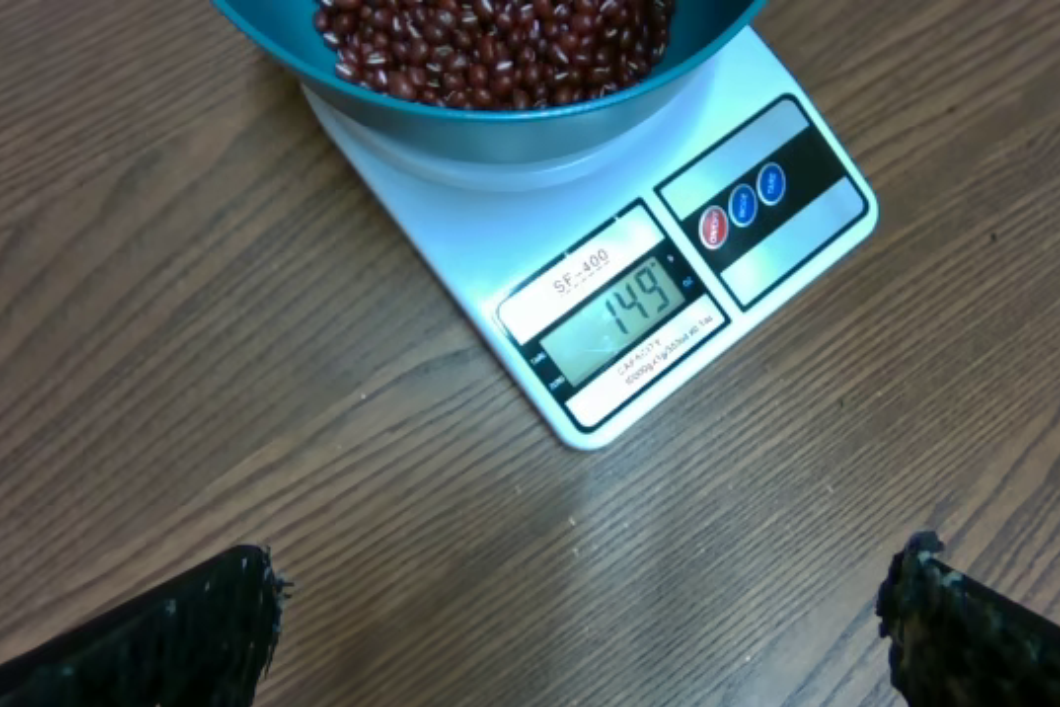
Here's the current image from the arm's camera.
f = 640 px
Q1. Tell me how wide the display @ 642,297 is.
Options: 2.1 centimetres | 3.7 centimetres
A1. 2.1 centimetres

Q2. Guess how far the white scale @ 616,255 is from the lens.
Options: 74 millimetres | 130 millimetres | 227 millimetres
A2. 227 millimetres

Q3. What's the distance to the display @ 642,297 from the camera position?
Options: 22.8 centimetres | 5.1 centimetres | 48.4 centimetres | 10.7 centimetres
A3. 22.8 centimetres

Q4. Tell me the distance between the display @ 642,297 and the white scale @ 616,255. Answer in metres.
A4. 0.017 metres

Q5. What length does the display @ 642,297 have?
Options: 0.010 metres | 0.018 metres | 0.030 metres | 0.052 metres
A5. 0.052 metres

